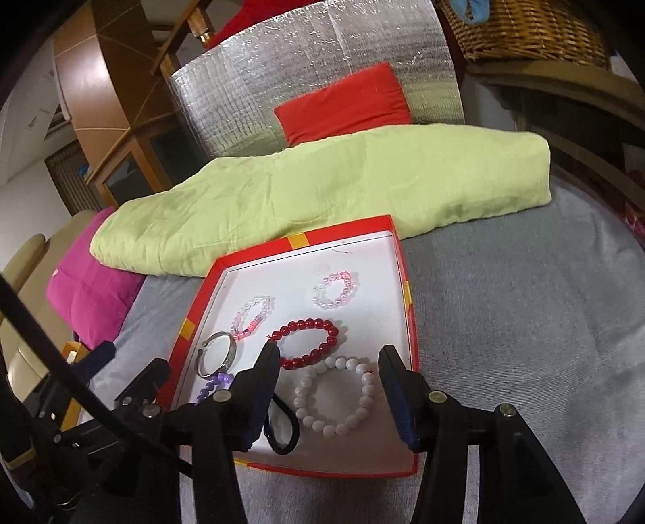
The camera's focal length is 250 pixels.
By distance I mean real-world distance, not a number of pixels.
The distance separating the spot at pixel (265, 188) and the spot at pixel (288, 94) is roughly 58.5 cm.
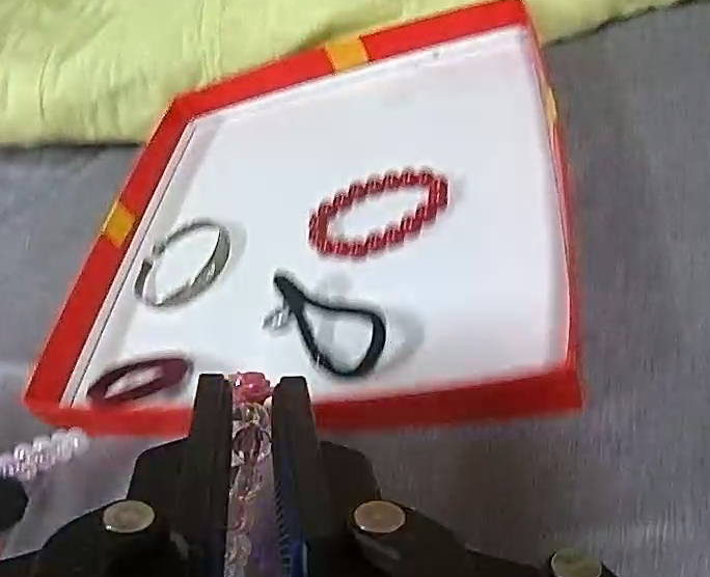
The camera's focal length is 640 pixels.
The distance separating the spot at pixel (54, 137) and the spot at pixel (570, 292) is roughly 43.8 cm.
